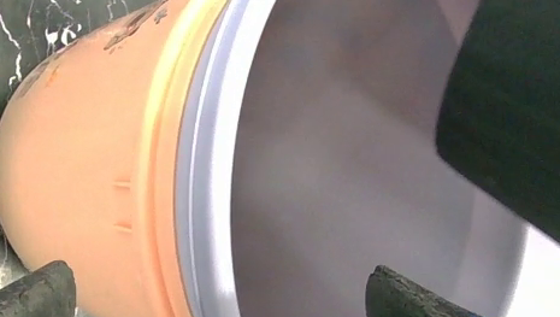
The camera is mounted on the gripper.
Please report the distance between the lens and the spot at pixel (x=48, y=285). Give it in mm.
119mm
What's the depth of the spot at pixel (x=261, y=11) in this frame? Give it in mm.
157mm
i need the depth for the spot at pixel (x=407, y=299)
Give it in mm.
115mm
